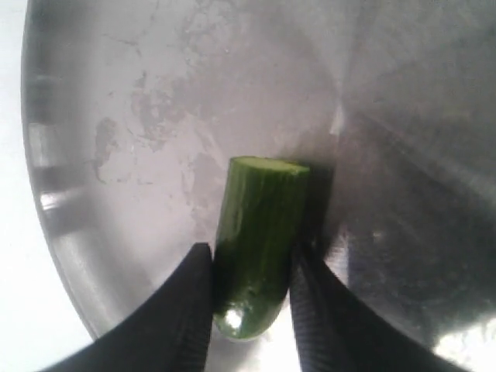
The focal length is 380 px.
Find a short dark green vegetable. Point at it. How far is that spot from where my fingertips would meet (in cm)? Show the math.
Where the fingertips would meet: pixel (252, 270), depth ≈ 12.0 cm
Short dark green vegetable: pixel (260, 244), depth ≈ 10.7 cm
Forward = object depth - fingertip depth = 10.7 - 12.0 = -1.3 cm
Right of the fingertips ≈ 0.2 cm
Down from the fingertips ≈ -1.1 cm
Total distance = sqrt(forward^2 + right^2 + down^2) = sqrt((-1.3)^2 + 0.2^2 + (-1.1)^2) = 1.7 cm
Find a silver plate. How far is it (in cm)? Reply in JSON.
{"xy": [140, 116], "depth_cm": 15.2}
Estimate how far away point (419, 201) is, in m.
0.111
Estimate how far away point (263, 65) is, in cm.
12.9
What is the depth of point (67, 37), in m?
0.158
